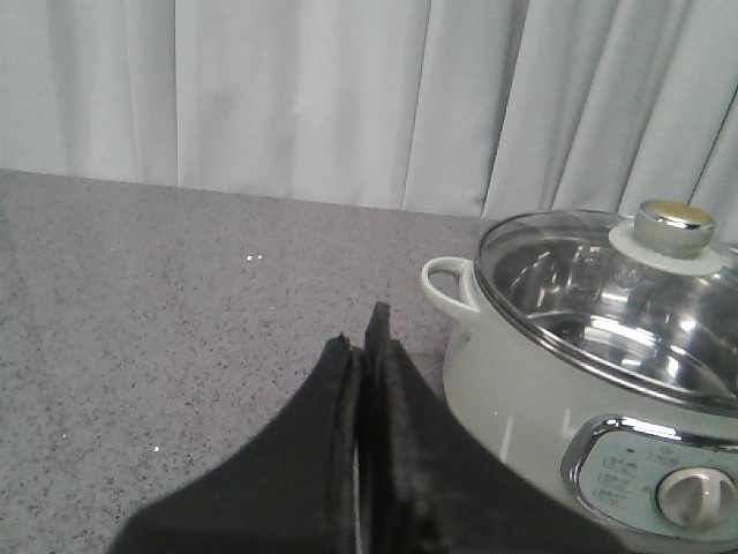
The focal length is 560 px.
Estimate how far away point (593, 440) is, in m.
0.315
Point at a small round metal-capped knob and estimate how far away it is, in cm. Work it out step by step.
Position in the image: (675, 226)
Edge pixels: (664, 254), (681, 203)
Span in the image = √((681 - 664)² + (254 - 203)²) = 54 px
Physical span ≈ 3.6 cm
Depth = focal length × physical span / span in the image = 560 × 3.6 / 54 = 37.3 cm
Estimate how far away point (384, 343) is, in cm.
12.1
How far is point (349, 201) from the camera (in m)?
0.826
